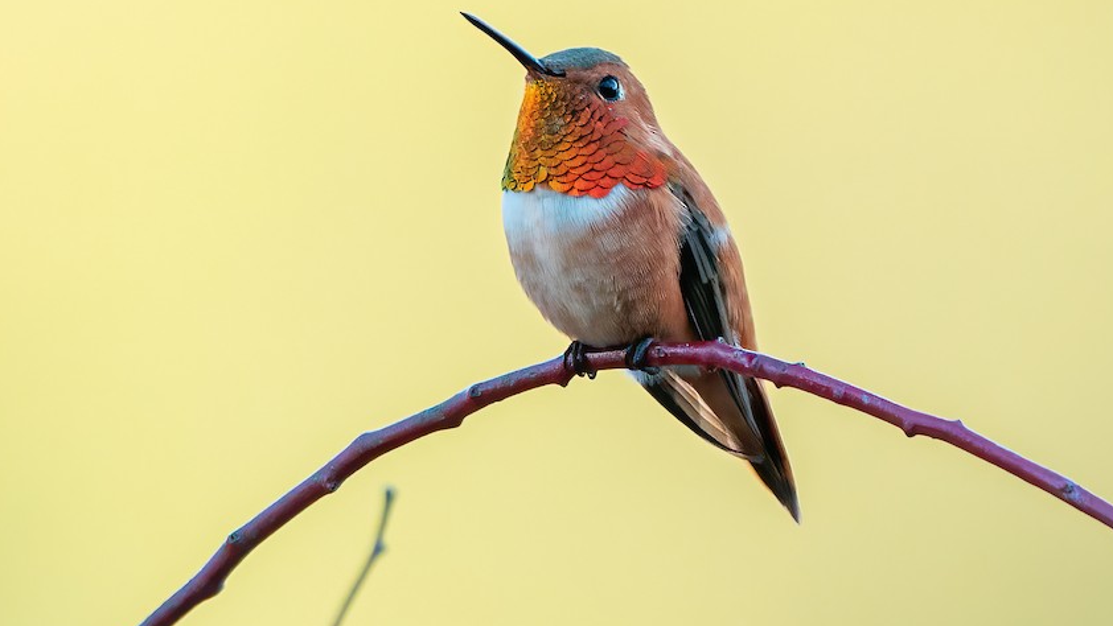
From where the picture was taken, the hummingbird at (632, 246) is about 11 in away.
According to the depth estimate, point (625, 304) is 11 in from the camera.
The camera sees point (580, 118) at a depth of 12 in.
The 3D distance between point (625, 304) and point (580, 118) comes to 1 in.
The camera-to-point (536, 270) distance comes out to 12 in.
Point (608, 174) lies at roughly 11 in from the camera.
